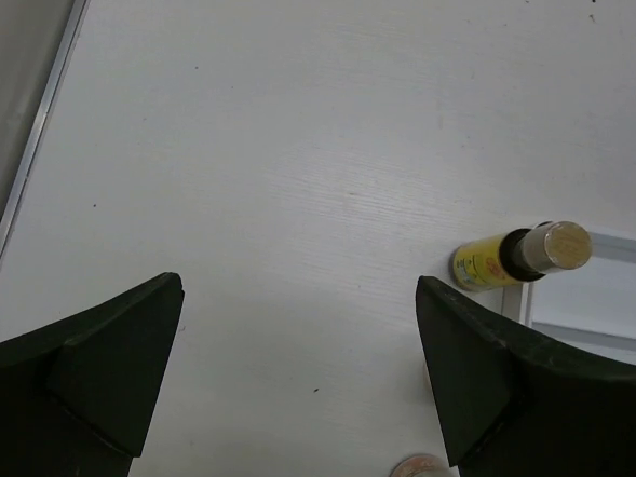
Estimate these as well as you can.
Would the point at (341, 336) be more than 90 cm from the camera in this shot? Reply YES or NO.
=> NO
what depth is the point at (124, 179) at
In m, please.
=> About 0.397 m from the camera.
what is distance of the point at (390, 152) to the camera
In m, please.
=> Roughly 0.403 m from the viewpoint.
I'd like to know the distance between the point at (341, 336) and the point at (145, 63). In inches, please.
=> About 12.9 in.
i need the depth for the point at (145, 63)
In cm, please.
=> 41.6 cm or so.
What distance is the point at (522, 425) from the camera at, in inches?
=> Maybe 2.9 in.
